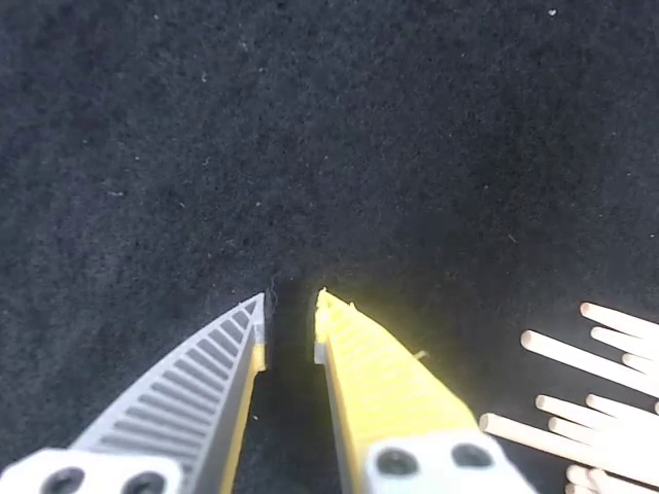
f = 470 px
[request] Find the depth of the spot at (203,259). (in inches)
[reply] It's roughly 5.0 inches from the lens.
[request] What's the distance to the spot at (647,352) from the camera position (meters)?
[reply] Roughly 0.148 meters from the viewpoint.
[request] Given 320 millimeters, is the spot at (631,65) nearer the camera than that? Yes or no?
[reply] yes
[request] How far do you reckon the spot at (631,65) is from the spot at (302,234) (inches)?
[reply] About 4.4 inches.
